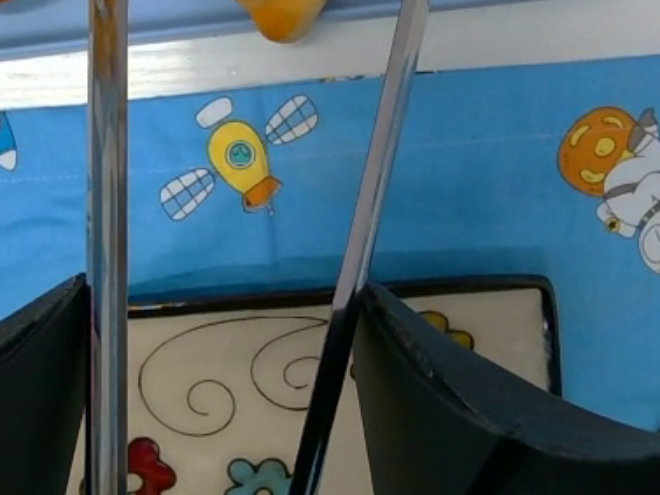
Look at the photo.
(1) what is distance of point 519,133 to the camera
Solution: Roughly 28.3cm
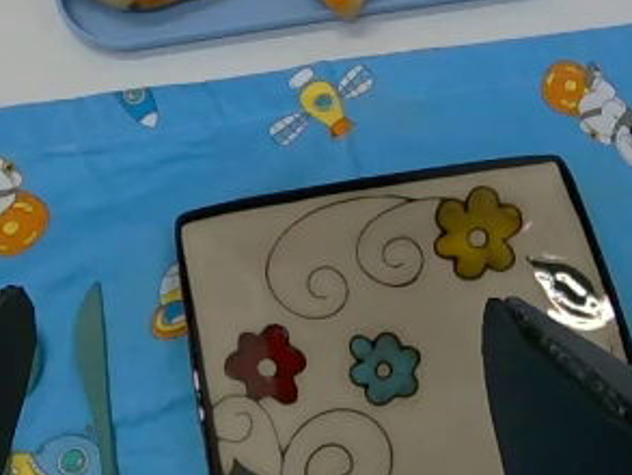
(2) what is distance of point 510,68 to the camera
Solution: Roughly 49.0cm
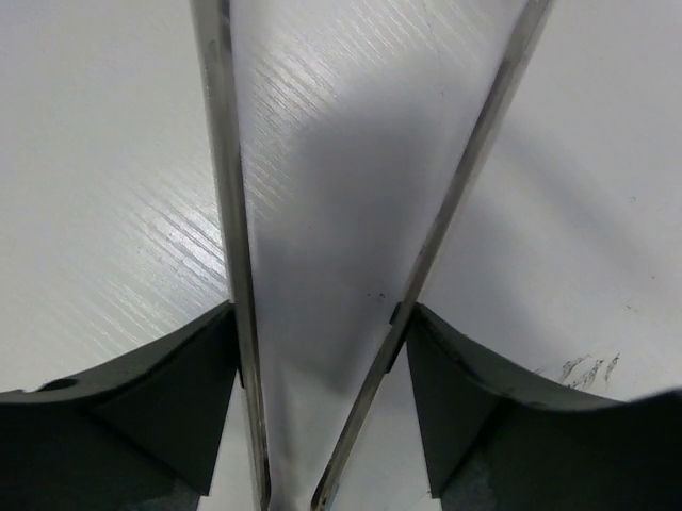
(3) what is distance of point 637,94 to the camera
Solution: Roughly 13.0cm
